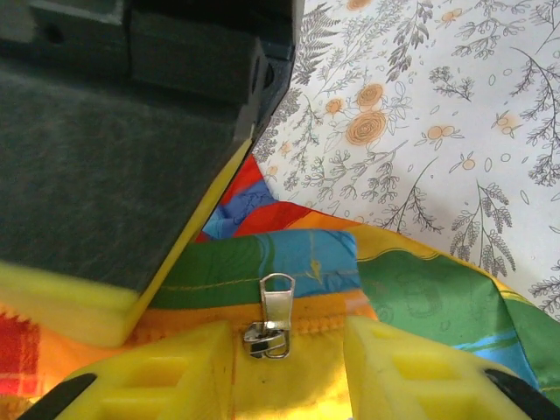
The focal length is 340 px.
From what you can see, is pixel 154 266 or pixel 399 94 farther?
pixel 399 94

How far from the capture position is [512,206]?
0.215 metres

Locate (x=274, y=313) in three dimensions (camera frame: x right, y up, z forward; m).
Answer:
(-0.002, -0.028, 0.092)

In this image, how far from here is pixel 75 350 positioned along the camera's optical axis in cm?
9.0

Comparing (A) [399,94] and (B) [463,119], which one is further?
(A) [399,94]

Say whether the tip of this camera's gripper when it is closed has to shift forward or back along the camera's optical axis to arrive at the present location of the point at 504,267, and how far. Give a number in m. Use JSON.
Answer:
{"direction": "forward", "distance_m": 0.108}

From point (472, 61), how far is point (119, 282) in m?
0.324

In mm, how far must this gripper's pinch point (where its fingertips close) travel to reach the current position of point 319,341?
10

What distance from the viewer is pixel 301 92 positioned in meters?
0.400

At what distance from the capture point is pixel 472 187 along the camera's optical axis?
235mm

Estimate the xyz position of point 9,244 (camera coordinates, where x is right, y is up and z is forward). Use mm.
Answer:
(-45, -6, 55)

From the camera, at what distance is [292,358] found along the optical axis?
0.095 metres

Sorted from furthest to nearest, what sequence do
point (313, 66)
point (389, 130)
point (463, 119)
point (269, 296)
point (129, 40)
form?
point (313, 66), point (389, 130), point (463, 119), point (269, 296), point (129, 40)

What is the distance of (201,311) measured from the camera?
0.292ft

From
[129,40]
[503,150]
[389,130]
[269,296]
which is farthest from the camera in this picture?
[389,130]

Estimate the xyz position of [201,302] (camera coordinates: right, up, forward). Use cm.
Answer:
(-2.1, -2.4, 9.0)

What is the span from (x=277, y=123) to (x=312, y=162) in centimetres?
8.9

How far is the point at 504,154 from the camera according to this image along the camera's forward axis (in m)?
0.233

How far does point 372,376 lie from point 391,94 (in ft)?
0.995

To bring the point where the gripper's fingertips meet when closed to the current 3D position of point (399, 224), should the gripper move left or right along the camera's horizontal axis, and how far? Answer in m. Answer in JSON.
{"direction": "right", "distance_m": 0.085}

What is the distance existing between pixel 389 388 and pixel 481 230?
0.640 ft

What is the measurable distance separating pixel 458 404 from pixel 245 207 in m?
0.291

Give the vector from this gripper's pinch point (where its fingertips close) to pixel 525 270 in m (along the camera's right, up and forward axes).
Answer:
(0.138, -0.001, 0.101)

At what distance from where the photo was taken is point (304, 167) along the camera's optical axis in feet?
1.110

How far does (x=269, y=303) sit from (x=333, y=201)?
0.213 m

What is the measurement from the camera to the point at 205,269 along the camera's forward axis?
0.093 meters

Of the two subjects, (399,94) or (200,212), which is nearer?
(200,212)
